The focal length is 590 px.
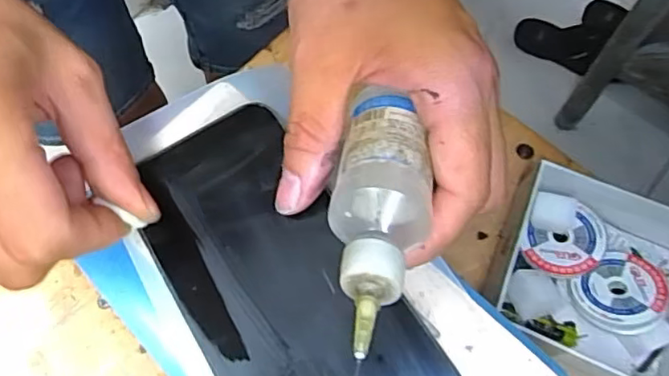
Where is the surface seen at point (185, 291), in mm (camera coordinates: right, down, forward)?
(-58, 40, 227)

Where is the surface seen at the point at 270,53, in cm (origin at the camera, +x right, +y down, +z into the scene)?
(-5.0, -10.1, 43.5)

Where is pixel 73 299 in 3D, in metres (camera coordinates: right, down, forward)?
(-0.163, 0.069, 0.355)

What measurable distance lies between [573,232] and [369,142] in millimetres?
210

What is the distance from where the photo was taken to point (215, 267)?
0.232 m

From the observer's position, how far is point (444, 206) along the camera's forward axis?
0.215m

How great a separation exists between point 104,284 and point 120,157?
0.315 ft

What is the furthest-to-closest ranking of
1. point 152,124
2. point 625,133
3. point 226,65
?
point 625,133
point 226,65
point 152,124

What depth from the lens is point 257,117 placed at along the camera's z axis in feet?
0.851

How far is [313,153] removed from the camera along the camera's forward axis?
0.230m

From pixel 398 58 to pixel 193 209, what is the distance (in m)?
0.102

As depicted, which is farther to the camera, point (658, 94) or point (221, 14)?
point (658, 94)

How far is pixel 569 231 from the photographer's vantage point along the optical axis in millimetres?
376

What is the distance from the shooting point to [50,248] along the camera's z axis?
0.182 meters

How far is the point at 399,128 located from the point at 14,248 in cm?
13.7

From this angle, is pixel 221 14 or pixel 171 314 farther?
pixel 221 14

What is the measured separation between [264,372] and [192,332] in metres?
0.031

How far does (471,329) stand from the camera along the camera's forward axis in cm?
23.6

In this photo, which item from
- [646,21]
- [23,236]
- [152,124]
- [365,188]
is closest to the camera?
[23,236]

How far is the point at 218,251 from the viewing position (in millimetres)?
235

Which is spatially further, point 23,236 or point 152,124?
point 152,124

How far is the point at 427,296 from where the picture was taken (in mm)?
238
